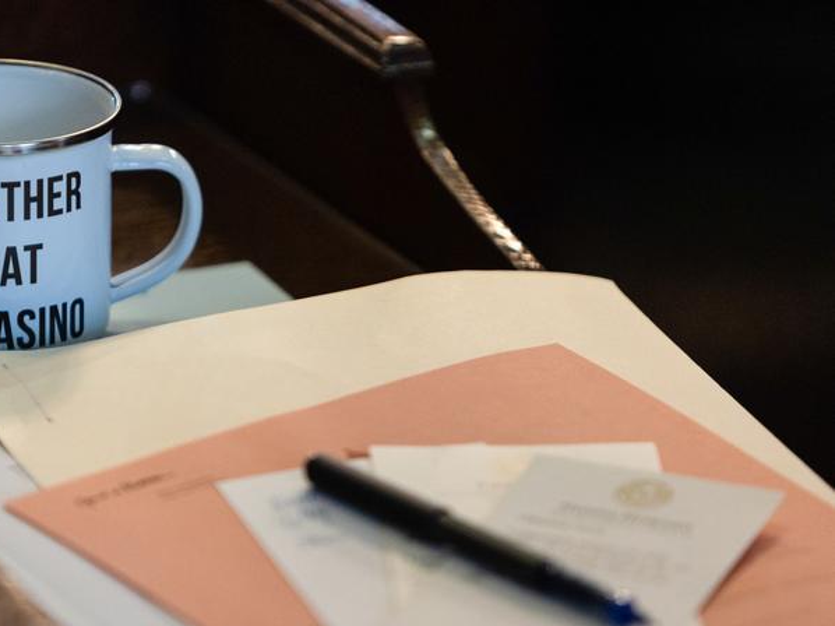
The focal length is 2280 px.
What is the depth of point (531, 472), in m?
0.74
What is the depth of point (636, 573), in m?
0.69
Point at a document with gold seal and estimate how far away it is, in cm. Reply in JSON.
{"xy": [598, 547], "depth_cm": 69.9}
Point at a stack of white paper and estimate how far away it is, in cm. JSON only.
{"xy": [492, 619], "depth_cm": 66.7}
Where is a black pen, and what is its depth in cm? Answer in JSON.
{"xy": [469, 541], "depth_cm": 68.8}
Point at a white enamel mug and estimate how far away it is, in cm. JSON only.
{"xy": [2, 207], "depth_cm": 80.7}
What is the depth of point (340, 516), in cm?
71.5
